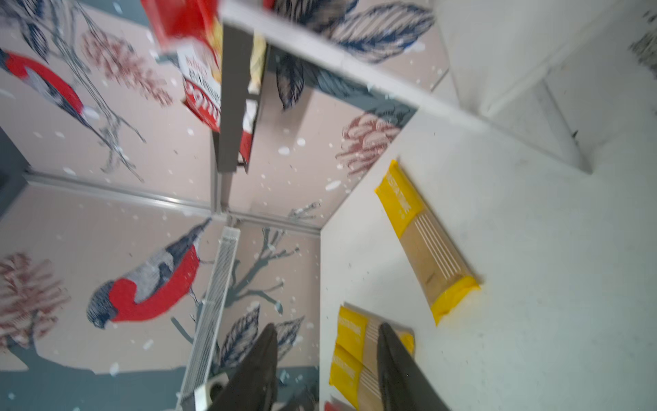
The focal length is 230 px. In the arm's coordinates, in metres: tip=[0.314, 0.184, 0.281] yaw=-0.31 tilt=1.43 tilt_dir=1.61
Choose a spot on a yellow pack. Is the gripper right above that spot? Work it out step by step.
Yellow pack: pixel (443, 274)
Spot straight below the gripper: (652, 369)
Error right in the image ≈ -0.126 m
Error up in the image ≈ 0.122 m
Image right, in the arm's axes = (cos(yaw), sin(yaw)) = (cos(-0.31), sin(-0.31)) = (0.952, -0.305)
Image up, in the arm's axes = (-sin(yaw), cos(yaw)) = (0.305, 0.952)
Move = error right × image right + error up × image up = -0.126 × (0.952, -0.305) + 0.122 × (0.305, 0.952) = (-0.083, 0.155) m
New position = tip + move = (0.314, 0.184) + (-0.083, 0.155) = (0.231, 0.339) m
Length of the move = √((-0.083)² + 0.155²) = 0.176 m
Lined up (within 0.02 m)? 0.176 ≥ 0.02, so no
